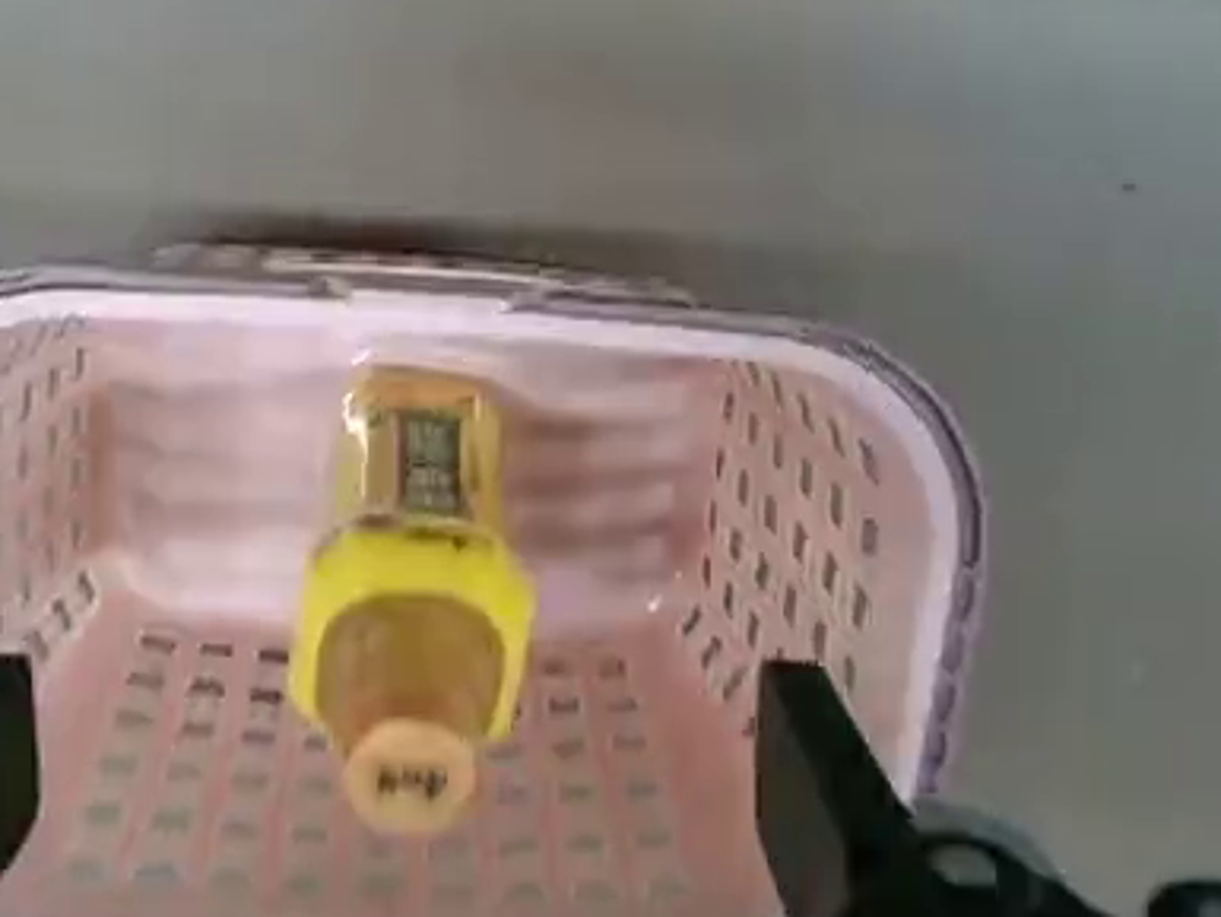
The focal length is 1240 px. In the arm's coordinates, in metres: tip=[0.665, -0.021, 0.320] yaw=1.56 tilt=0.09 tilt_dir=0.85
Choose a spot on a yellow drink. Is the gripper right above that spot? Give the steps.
Yellow drink: pixel (413, 579)
Going straight down, the gripper lands at: (401, 252)
Error right in the image ≈ 0.003 m
Error up in the image ≈ -0.054 m
Image right, in the arm's axes = (cos(yaw), sin(yaw)) = (cos(1.56), sin(1.56)) = (0.011, 1.000)
Image up, in the arm's axes = (-sin(yaw), cos(yaw)) = (-1.000, 0.011)
Move = error right × image right + error up × image up = 0.003 × (0.011, 1.000) + (-0.054) × (-1.000, 0.011) = (0.054, 0.002) m
New position = tip + move = (0.665, -0.021) + (0.054, 0.002) = (0.719, -0.019) m
Distance to move = √(0.054² + 0.002²) = 0.054 m
Lined up (within 0.02 m)? 0.054 ≥ 0.02, so no
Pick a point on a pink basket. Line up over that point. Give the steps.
Pink basket: pixel (857, 512)
Going straight down, the gripper lands at: (401, 252)
Error right in the image ≈ 0.132 m
Error up in the image ≈ -0.055 m
Image right, in the arm's axes = (cos(yaw), sin(yaw)) = (cos(1.56), sin(1.56)) = (0.011, 1.000)
Image up, in the arm's axes = (-sin(yaw), cos(yaw)) = (-1.000, 0.011)
Move = error right × image right + error up × image up = 0.132 × (0.011, 1.000) + (-0.055) × (-1.000, 0.011) = (0.056, 0.131) m
New position = tip + move = (0.665, -0.021) + (0.056, 0.131) = (0.721, 0.110) m
Distance to move = √(0.056² + 0.131²) = 0.142 m
Lined up to begin with (within 0.02 m)? 0.142 ≥ 0.02, so no
